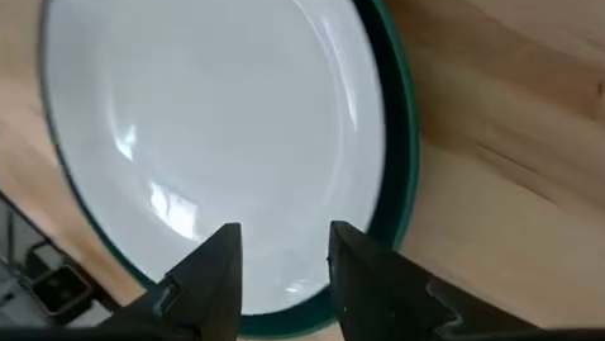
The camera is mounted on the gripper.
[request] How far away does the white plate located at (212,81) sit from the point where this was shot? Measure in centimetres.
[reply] 24.3 cm
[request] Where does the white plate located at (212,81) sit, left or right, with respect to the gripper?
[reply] Left
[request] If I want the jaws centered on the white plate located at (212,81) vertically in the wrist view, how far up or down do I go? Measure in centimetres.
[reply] Up: 1.7 cm
